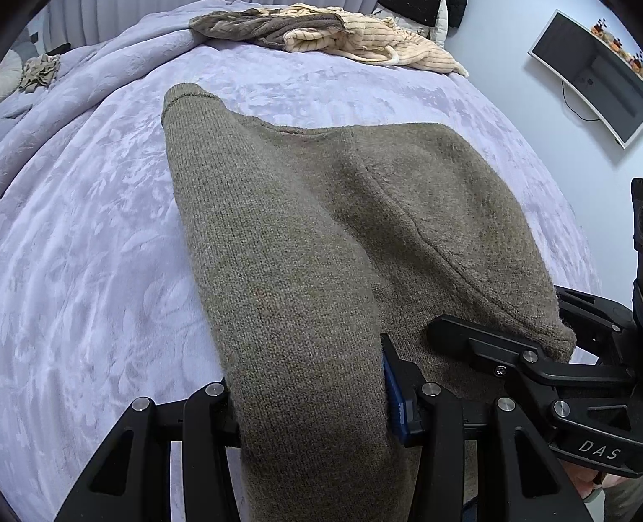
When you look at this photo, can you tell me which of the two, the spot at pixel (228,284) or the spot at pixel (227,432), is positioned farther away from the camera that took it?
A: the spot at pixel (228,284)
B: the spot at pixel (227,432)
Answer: A
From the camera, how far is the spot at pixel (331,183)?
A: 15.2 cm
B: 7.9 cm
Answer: A
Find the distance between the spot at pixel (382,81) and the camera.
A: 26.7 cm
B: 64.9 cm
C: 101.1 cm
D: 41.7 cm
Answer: D
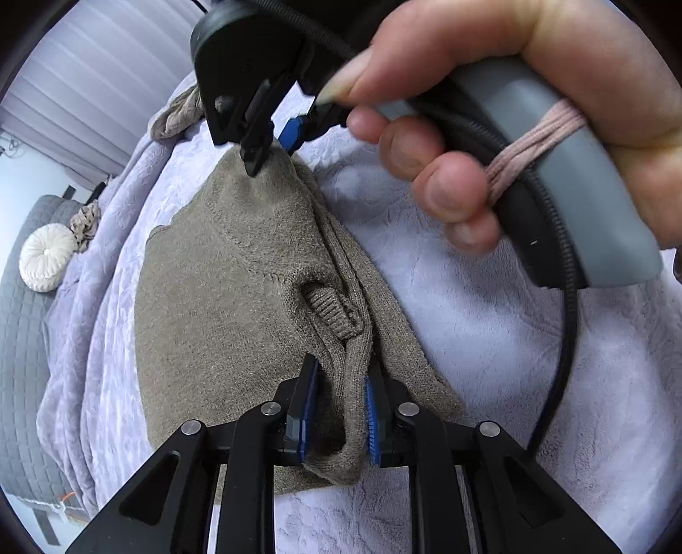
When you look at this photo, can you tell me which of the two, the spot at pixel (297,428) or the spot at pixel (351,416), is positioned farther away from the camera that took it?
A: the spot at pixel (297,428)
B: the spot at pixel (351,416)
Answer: B
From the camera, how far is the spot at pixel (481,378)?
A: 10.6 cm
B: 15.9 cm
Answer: A
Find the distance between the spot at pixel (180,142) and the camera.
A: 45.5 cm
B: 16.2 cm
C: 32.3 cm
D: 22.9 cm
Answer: A
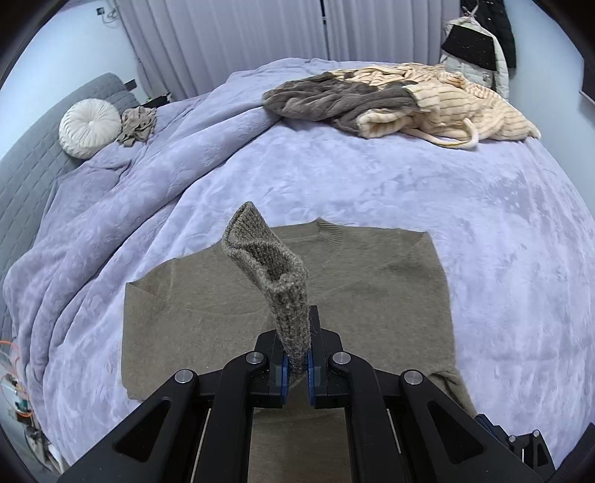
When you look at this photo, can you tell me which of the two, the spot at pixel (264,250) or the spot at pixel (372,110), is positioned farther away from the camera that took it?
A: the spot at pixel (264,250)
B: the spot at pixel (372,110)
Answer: B
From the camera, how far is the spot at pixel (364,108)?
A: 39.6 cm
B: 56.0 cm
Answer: A
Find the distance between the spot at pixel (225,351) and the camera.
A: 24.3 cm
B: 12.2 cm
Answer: A
